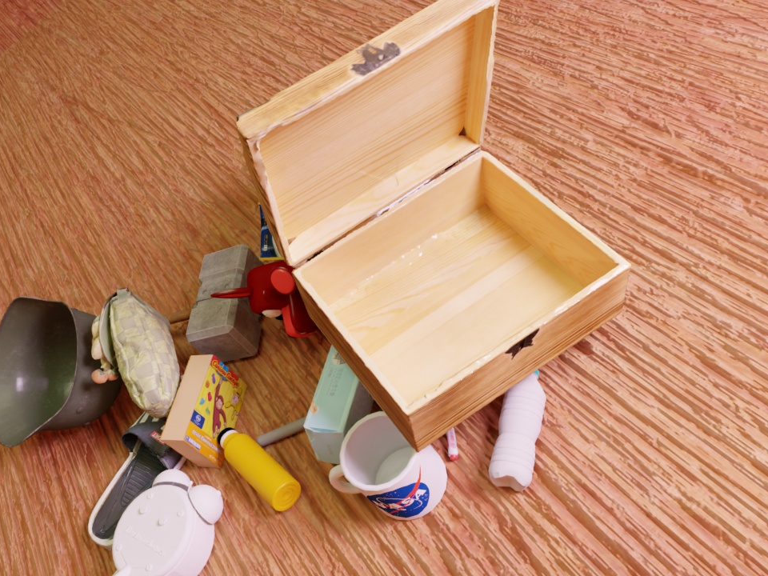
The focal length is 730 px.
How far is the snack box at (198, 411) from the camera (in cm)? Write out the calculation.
Endpoints: (224, 362), (188, 460)
Actual size: about 14.2 cm
Size in the image = sqrt((224 - 188)^2 + (460 - 362)^2) = 104 px
Depth = focal length * actual size / size in the image = 730 * 14.2 / 104 = 99.7 cm
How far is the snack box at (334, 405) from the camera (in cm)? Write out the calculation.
Endpoints: (350, 368), (318, 460)
Actual size: about 12.0 cm
Size in the image = sqrt((350 - 318)^2 + (460 - 368)^2) = 97 px
Depth = focal length * actual size / size in the image = 730 * 12.0 / 97 = 90.3 cm
